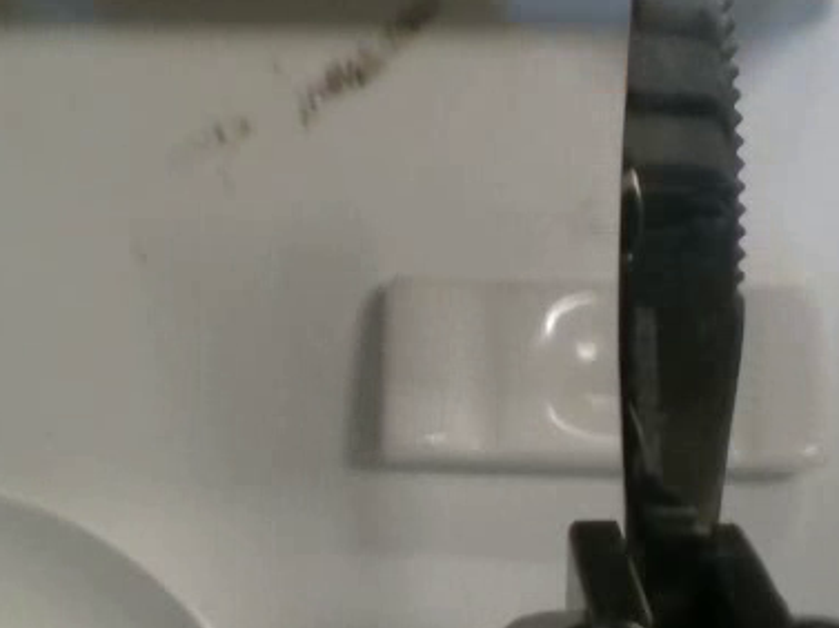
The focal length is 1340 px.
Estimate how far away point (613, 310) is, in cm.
30.1
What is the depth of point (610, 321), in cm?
30.0
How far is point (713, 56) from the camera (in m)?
0.169
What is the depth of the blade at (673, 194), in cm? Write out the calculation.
Actual span ≈ 1.5 cm
Edges: (622, 194), (739, 194)
Span in the image = 739 − 622 = 117 px
Distance = focal length × actual span ÷ span in the image = 1340 × 1.5 ÷ 117 = 17.2 cm
